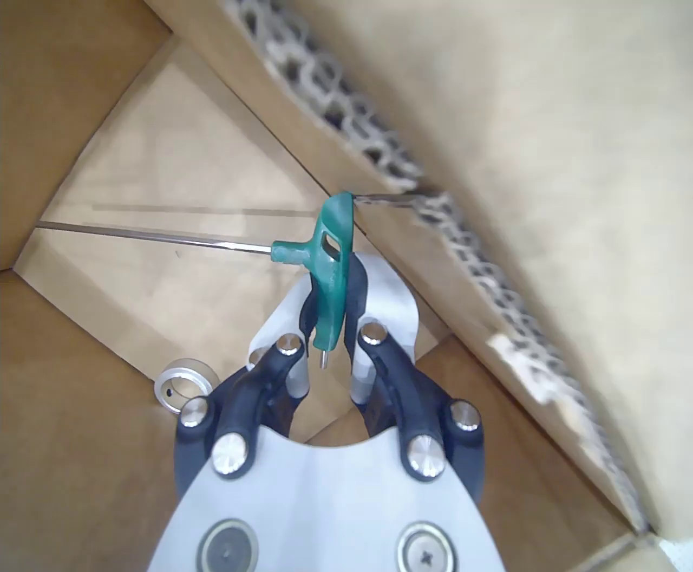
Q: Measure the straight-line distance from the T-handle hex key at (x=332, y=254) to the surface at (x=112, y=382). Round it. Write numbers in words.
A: twenty centimetres
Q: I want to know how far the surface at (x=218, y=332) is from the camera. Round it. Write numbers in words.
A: twenty centimetres
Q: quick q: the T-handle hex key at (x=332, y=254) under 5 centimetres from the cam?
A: no
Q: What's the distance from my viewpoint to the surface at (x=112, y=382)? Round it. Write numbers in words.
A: nineteen centimetres
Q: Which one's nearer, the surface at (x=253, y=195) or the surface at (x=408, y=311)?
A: the surface at (x=408, y=311)
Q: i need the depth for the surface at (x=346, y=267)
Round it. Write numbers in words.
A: twelve centimetres
